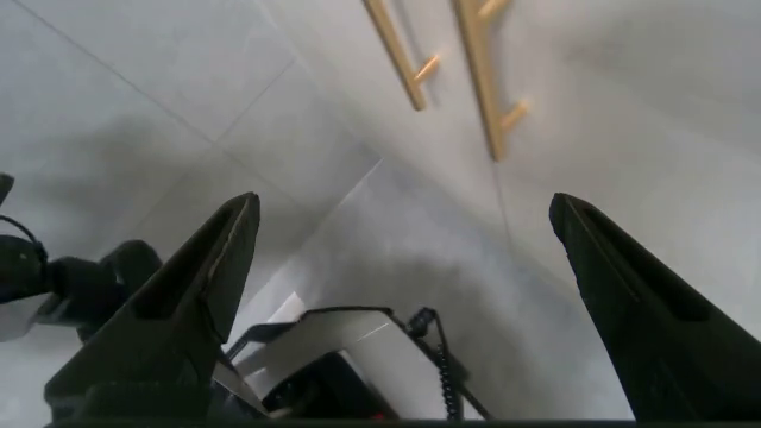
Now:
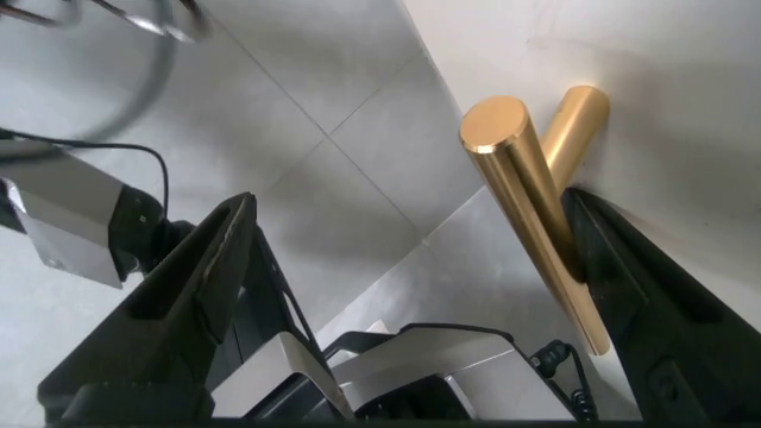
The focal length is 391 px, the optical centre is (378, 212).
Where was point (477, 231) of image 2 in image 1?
[366, 212]
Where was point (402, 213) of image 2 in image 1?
[297, 204]
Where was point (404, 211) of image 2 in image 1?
[299, 202]
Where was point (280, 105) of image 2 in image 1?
[163, 120]
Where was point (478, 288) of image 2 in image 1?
[371, 262]
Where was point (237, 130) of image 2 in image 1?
[120, 147]
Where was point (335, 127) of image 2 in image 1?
[222, 135]
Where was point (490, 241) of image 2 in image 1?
[378, 221]
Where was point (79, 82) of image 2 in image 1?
out of view
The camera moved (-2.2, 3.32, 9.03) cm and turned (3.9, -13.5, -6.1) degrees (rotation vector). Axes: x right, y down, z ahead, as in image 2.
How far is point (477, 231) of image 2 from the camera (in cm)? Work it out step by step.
Match in image 1: (366, 212)
Lens distortion: small
Corrected for the turn = (366, 212) rotated by (-3.9, 13.5, 6.1) degrees = (458, 243)
Disparity in x = 458 - 477 = -19 px
Pixels from centre = 458 - 378 = 80 px
Depth = (focal length × move right - pixels from centre × move ahead) / disparity = (391 × (-2.2) - 80 × 9.03) / (-19) = (-860.2 - 722.4) / (-19) = -1582.6 / (-19) = 83.3 cm
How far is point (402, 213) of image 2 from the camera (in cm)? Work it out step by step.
Match in image 1: (297, 204)
Lens distortion: small
Corrected for the turn = (297, 204) rotated by (-3.9, 13.5, 6.1) degrees = (390, 227)
Disparity in y = 227 - 213 = 14 px
Pixels from centre = 227 - 212 = 15 px
Depth = (focal length × move down - pixels from centre × move ahead) / disparity = (391 × 3.32 - 15 × 9.03) / 14 = (1298.12 - 135.45) / 14 = 1162.67 / 14 = 83.0 cm
